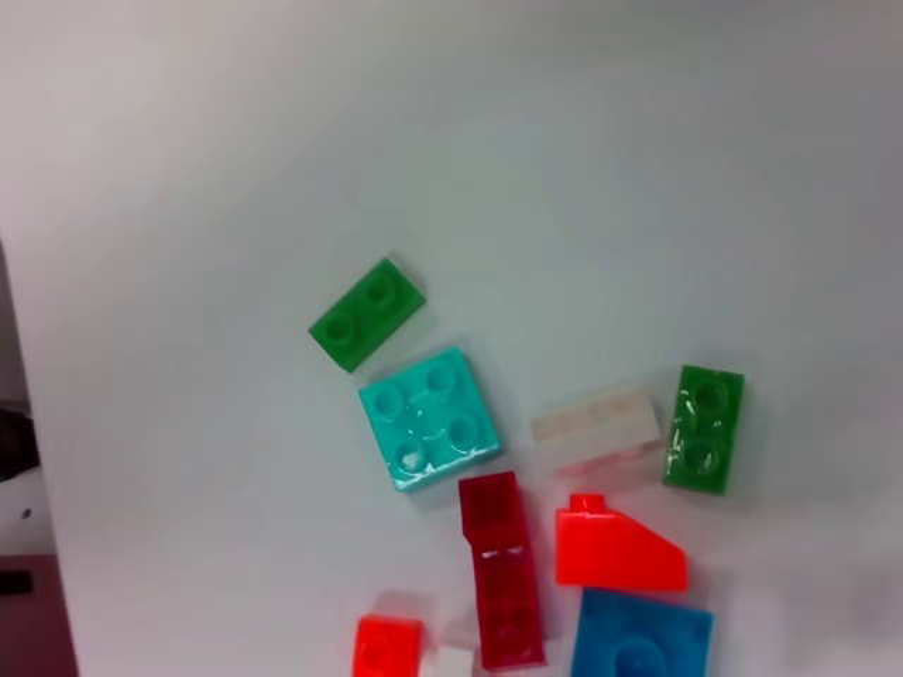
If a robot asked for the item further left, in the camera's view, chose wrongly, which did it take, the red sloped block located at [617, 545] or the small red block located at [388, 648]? the red sloped block
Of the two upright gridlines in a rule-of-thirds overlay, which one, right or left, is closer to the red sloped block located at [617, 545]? right
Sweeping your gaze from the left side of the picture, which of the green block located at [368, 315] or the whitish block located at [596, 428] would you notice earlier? the green block
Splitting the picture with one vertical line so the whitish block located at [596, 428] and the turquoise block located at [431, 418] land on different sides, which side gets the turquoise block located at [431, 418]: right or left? left
